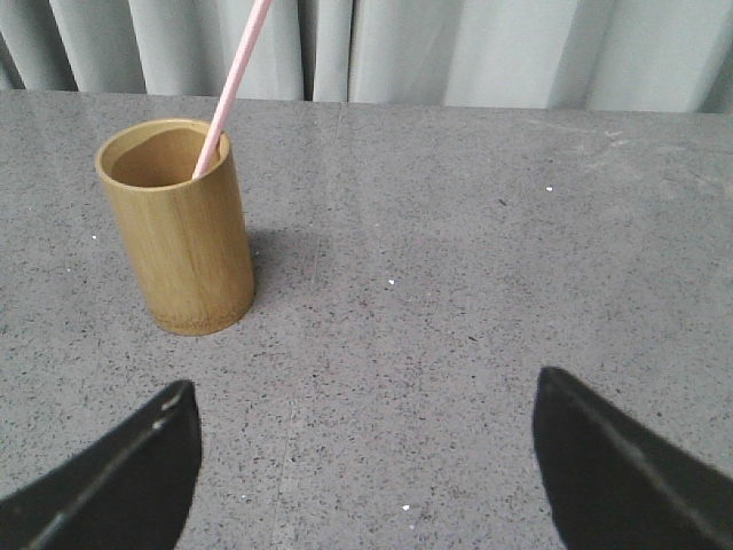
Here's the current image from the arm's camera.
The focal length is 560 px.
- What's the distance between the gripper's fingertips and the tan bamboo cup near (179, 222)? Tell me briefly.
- Around 248mm, I'd say.
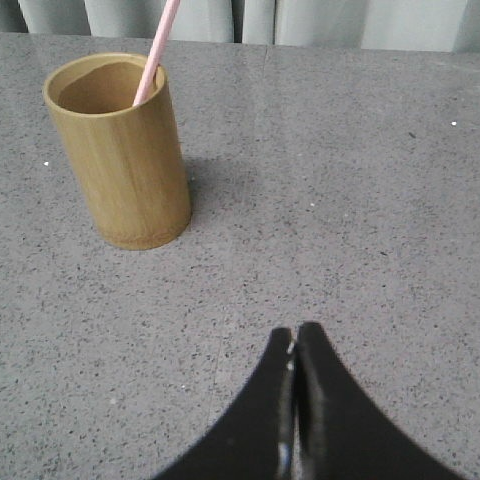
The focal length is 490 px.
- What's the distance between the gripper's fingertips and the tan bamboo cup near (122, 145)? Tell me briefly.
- Around 249mm, I'd say.
